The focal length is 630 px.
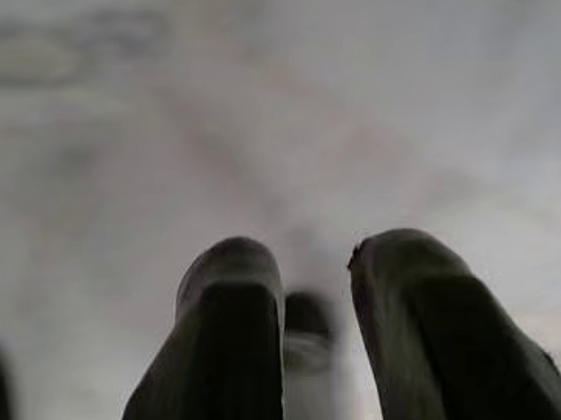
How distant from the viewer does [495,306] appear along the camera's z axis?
2.92 inches

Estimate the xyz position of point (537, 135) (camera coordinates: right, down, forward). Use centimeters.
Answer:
(24.6, -7.3, 62.2)

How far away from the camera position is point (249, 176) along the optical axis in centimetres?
62.9

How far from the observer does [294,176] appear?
0.627 metres

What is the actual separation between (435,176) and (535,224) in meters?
0.103

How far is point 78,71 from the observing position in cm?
67.7

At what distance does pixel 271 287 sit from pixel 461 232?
0.559 m

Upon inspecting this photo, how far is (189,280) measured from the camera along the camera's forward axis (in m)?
0.086

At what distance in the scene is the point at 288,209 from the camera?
2.049 feet

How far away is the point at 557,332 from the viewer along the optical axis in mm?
607

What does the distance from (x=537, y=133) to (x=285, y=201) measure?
0.251 m

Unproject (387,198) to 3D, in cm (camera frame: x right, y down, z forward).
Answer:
(10.3, -1.2, 62.2)

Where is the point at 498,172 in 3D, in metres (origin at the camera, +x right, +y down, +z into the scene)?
(0.209, -0.037, 0.620)

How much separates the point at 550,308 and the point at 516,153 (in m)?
0.149

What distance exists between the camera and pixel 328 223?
622mm

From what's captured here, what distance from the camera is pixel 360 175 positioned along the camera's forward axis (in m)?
0.625
